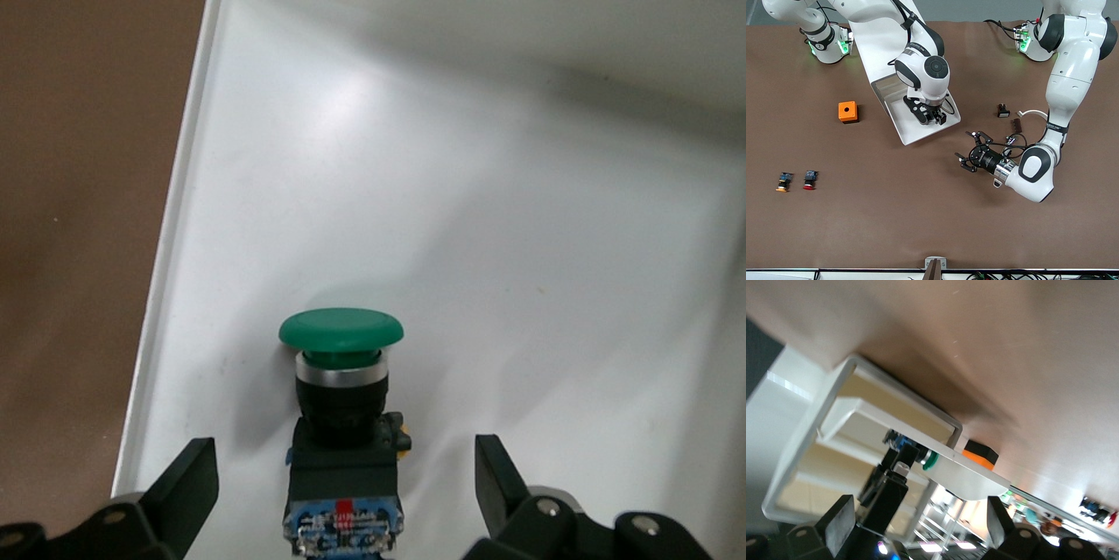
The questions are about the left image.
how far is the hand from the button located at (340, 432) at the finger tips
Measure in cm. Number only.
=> 0.6
